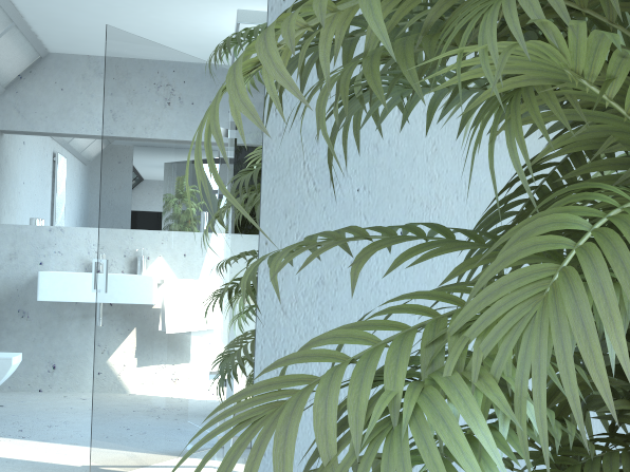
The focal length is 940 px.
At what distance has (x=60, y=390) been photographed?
6.03 ft

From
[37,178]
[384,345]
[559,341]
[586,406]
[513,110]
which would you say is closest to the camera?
[559,341]

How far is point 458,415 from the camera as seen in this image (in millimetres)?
656

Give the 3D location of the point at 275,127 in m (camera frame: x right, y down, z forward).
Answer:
(-0.08, -0.22, 1.88)

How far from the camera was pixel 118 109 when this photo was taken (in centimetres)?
187

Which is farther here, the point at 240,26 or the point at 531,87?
the point at 240,26

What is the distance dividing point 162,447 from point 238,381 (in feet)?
0.65

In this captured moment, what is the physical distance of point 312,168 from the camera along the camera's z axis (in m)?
1.89

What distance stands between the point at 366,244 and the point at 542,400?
4.23 feet

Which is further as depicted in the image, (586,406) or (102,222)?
(102,222)

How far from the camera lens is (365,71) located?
2.54 ft

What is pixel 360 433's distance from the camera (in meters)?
0.62

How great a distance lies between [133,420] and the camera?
1.85 meters

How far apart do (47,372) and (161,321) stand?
0.78ft

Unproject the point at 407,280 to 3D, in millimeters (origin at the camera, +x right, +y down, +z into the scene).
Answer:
(189, 91, 1906)

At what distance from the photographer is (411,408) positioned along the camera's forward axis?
63 centimetres

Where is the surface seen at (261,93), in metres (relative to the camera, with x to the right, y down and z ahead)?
(-0.11, -0.29, 1.90)

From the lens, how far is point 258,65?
70cm

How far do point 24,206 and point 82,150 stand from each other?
0.16 meters

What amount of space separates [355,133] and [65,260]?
88 centimetres

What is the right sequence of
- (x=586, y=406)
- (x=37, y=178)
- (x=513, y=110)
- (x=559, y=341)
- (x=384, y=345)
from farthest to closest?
1. (x=37, y=178)
2. (x=586, y=406)
3. (x=513, y=110)
4. (x=384, y=345)
5. (x=559, y=341)

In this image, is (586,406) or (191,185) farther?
(191,185)

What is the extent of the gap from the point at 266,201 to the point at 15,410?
25.0 inches
